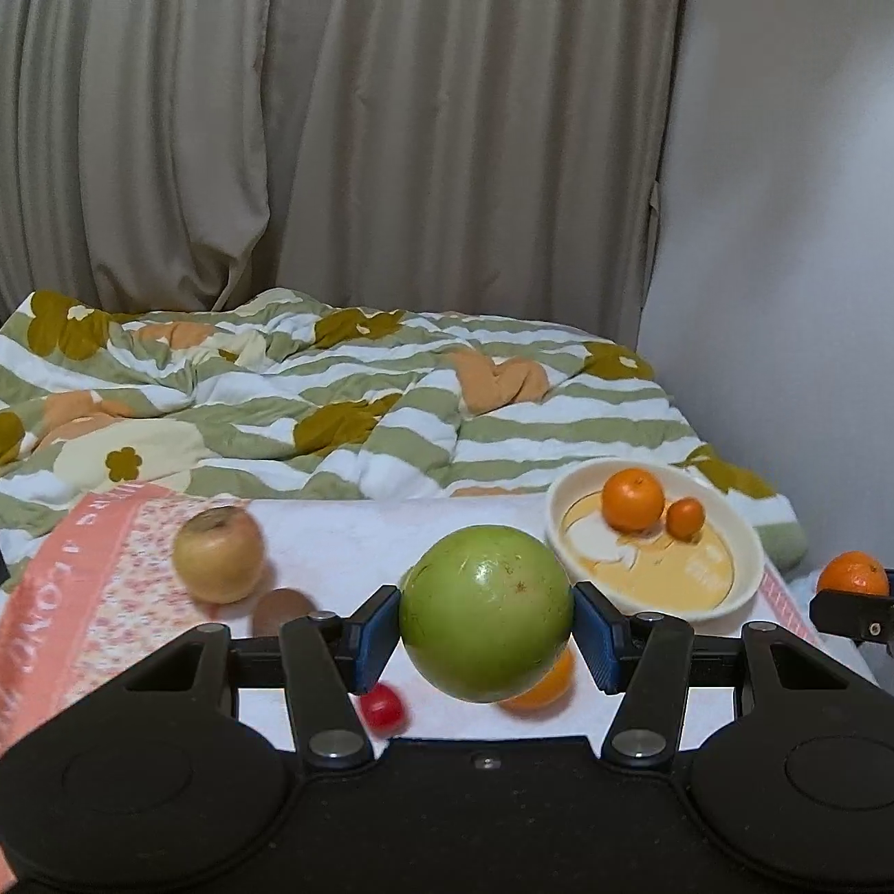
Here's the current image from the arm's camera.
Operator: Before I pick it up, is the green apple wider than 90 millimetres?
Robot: No.
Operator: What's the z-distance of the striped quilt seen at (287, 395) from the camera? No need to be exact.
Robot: 896 millimetres.
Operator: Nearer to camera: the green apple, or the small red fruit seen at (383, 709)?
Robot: The green apple.
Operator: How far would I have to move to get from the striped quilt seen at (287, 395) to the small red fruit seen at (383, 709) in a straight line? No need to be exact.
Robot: 753 millimetres.
